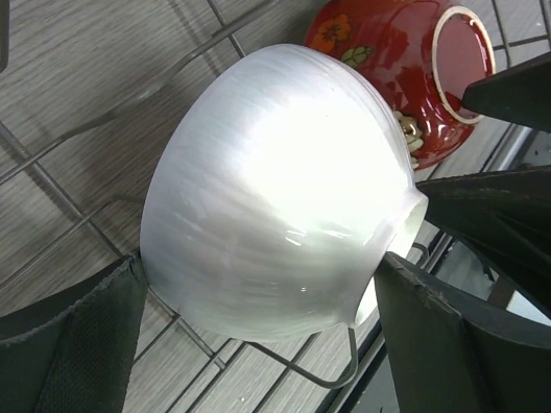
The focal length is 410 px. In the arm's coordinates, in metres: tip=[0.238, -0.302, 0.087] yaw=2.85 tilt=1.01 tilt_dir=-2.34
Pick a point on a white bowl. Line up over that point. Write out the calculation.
White bowl: pixel (282, 194)
Spot straight below the gripper: (266, 257)
Gap right in the picture ≈ -0.017 m (measured in the arm's xy plane; from this camera angle, the point appears right of the landing spot)
Gap up in the picture ≈ 0.023 m
Picture right, in the arm's axes = (cos(yaw), sin(yaw)) = (cos(2.85), sin(2.85)) = (-0.958, 0.287)
Picture up, in the arm's axes = (-sin(yaw), cos(yaw)) = (-0.287, -0.958)
Move = gap right × picture right + gap up × picture up = -0.017 × (-0.958, 0.287) + 0.023 × (-0.287, -0.958) = (0.010, -0.027) m
New position = tip + move = (0.238, -0.302) + (0.010, -0.027) = (0.248, -0.329) m
Distance to move = √(0.010² + (-0.027)²) = 0.029 m
Lined up already (within 0.02 m)? 0.029 ≥ 0.02, so no
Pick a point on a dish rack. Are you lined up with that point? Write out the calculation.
Dish rack: pixel (39, 171)
Spot straight below the gripper: (266, 257)
Gap right in the picture ≈ -0.063 m
Gap up in the picture ≈ 0.033 m
Picture right, in the arm's axes = (cos(yaw), sin(yaw)) = (cos(2.85), sin(2.85)) = (-0.958, 0.287)
Picture up, in the arm's axes = (-sin(yaw), cos(yaw)) = (-0.287, -0.958)
Move = gap right × picture right + gap up × picture up = -0.063 × (-0.958, 0.287) + 0.033 × (-0.287, -0.958) = (0.051, -0.050) m
New position = tip + move = (0.238, -0.302) + (0.051, -0.050) = (0.289, -0.352) m
Distance to move = √(0.051² + (-0.050)²) = 0.071 m
Lined up (within 0.02 m)? 0.071 ≥ 0.02, so no
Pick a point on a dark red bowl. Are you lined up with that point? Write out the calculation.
Dark red bowl: pixel (418, 46)
Spot straight below the gripper: (266, 257)
Gap right in the picture ≈ 0.080 m
Gap up in the picture ≈ 0.092 m
Picture right, in the arm's axes = (cos(yaw), sin(yaw)) = (cos(2.85), sin(2.85)) = (-0.958, 0.287)
Picture up, in the arm's axes = (-sin(yaw), cos(yaw)) = (-0.287, -0.958)
Move = gap right × picture right + gap up × picture up = 0.080 × (-0.958, 0.287) + 0.092 × (-0.287, -0.958) = (-0.103, -0.065) m
New position = tip + move = (0.238, -0.302) + (-0.103, -0.065) = (0.135, -0.367) m
Distance to move = √((-0.103)² + (-0.065)²) = 0.122 m
Lined up (within 0.02 m)? 0.122 ≥ 0.02, so no
